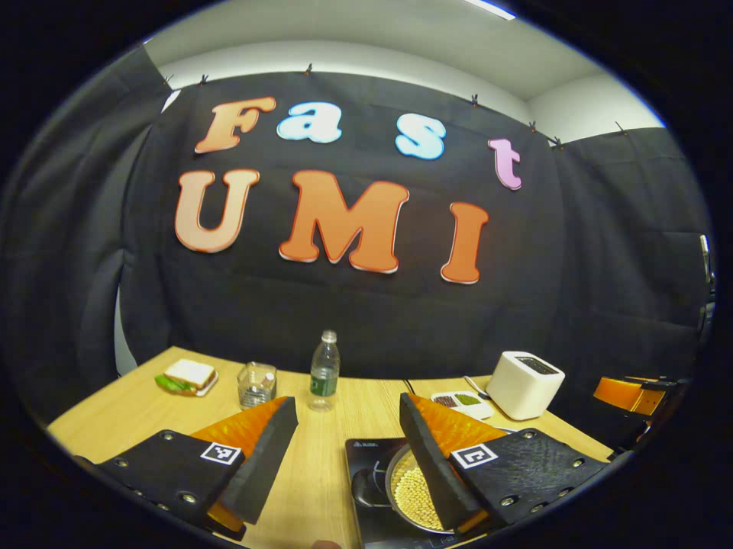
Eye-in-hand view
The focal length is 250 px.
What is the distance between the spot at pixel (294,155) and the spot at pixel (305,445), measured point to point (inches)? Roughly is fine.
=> About 34 in, straight-line.
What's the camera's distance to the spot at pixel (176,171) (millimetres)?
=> The camera is 607 mm from the spot at pixel (176,171).
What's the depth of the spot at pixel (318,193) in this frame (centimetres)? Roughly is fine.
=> It's about 69 cm away.
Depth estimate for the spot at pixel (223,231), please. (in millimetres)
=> Approximately 668 mm.
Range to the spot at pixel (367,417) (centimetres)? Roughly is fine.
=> Its depth is about 49 cm.
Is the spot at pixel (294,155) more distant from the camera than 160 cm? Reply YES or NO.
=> NO
